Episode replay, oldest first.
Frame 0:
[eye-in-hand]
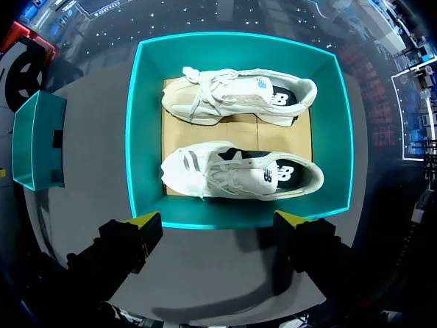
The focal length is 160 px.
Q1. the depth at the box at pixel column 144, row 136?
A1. 0.238m

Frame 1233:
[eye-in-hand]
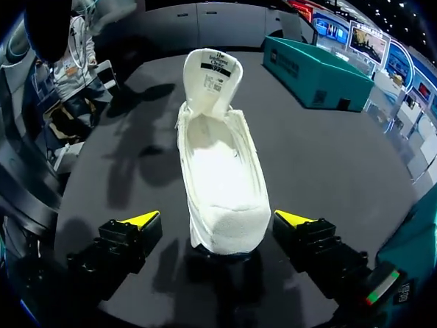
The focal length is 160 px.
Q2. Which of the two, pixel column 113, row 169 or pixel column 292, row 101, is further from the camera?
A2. Pixel column 292, row 101

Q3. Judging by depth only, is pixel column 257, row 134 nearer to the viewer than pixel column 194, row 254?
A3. No

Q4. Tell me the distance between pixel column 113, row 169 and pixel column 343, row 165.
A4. 0.462m

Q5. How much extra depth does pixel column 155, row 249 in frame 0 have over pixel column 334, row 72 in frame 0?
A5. 0.146m

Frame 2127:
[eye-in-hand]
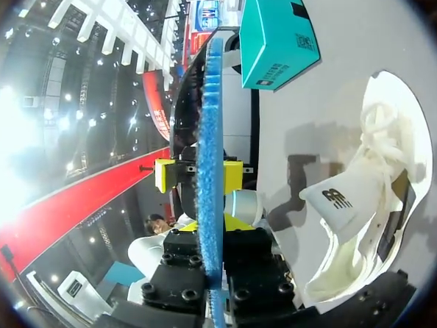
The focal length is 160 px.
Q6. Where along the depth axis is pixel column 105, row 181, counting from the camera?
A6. 3.917m

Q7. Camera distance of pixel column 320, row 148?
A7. 0.308m

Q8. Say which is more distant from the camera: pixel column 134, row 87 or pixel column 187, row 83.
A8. Pixel column 134, row 87

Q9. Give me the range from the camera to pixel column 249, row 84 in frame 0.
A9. 0.228m

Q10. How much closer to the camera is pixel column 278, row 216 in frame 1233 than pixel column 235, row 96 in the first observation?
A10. 0.114m

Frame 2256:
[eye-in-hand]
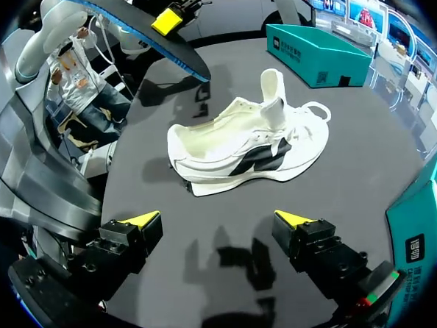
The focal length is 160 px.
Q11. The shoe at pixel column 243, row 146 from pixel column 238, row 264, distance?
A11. 0.174m

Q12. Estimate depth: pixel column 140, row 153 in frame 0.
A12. 0.224m

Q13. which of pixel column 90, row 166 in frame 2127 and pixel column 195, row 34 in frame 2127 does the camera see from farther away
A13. Pixel column 195, row 34 in frame 2127

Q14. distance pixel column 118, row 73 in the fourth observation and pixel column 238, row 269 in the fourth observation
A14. 2.426m

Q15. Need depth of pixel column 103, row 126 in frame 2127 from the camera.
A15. 3.960m

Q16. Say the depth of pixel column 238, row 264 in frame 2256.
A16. 0.200m

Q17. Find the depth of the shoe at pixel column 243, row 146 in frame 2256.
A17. 0.186m

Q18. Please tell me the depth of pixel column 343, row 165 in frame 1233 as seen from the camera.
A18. 0.245m

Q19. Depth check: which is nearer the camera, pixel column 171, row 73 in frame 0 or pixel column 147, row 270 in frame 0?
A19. Pixel column 171, row 73 in frame 0

